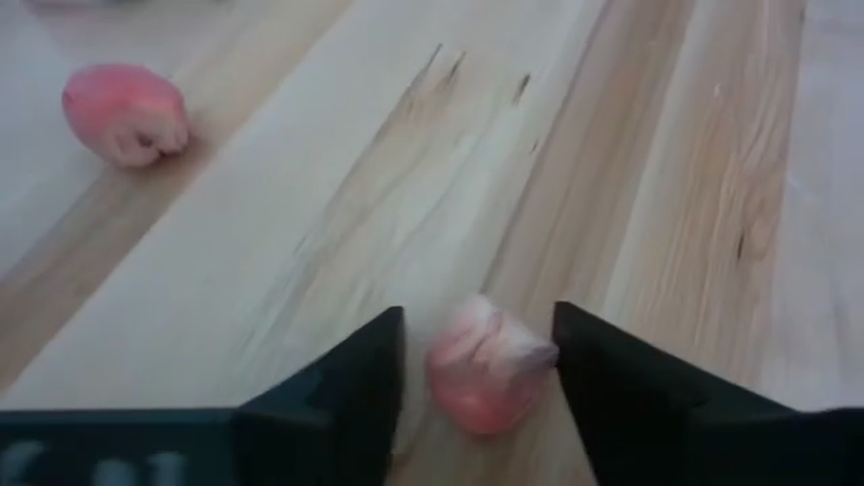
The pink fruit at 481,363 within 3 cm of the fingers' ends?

yes

